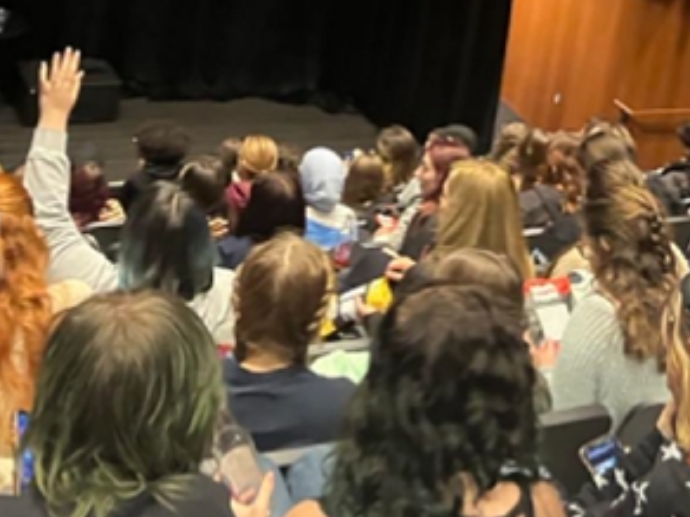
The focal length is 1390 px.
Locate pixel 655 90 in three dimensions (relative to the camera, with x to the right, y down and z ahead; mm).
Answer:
(2259, -1220, 9982)

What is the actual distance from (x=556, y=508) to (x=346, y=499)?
320mm

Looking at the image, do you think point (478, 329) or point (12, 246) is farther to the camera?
point (12, 246)

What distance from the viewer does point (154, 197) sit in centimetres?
332

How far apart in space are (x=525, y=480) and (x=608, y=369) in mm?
1045

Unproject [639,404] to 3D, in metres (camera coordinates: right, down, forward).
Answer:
(0.62, 0.31, 2.90)

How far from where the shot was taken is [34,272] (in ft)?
9.42

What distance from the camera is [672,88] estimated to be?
9790 mm

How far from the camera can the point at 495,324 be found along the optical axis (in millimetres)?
2037

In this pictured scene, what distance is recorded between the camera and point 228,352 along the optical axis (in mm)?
3298

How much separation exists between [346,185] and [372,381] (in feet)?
14.4

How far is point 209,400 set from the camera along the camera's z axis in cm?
200

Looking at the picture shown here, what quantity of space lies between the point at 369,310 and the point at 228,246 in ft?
2.31

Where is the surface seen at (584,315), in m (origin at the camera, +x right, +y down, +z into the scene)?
(0.53, 0.13, 3.05)

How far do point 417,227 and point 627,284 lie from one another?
1544mm

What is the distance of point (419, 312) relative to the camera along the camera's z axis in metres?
2.05

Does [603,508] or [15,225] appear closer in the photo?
[603,508]

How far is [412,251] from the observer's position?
14.6ft

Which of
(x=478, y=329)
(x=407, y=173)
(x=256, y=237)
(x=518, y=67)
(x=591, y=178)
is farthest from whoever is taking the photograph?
(x=518, y=67)

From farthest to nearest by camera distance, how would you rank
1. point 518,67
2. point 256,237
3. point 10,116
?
1. point 518,67
2. point 10,116
3. point 256,237

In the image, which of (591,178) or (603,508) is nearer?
(603,508)

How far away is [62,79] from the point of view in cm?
407

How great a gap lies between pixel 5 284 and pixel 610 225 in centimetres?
133
